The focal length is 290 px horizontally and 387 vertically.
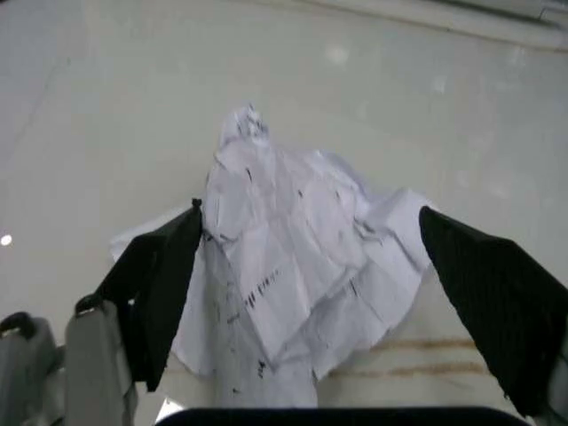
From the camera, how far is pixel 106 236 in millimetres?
168

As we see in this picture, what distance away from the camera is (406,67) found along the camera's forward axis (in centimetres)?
28.2

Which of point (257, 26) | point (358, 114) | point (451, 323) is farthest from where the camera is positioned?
point (257, 26)

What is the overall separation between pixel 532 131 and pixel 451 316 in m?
0.17

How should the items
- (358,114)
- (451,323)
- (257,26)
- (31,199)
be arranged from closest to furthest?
(451,323) → (31,199) → (358,114) → (257,26)

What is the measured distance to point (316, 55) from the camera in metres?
0.29

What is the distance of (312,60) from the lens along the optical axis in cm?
28.1

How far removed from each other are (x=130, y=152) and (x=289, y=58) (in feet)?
0.53

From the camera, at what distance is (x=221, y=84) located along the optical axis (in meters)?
0.25

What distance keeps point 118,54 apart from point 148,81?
51 millimetres

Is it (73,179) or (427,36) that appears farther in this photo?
(427,36)

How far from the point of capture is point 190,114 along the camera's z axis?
0.23 metres

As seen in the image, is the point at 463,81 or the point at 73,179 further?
the point at 463,81

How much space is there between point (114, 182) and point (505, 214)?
26.1cm

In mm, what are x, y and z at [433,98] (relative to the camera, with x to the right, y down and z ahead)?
(136, -76, 256)

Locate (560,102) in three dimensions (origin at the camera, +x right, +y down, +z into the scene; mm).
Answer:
(256, -75, 261)

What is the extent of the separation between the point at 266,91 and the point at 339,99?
63 millimetres

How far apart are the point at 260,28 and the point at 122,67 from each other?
0.467 ft

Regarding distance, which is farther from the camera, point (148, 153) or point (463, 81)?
point (463, 81)

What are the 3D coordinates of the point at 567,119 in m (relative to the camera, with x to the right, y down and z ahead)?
(0.249, -0.061, 0.248)

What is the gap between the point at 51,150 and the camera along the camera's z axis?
0.20 metres

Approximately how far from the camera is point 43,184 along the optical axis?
0.612 ft

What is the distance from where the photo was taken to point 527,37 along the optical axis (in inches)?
12.91
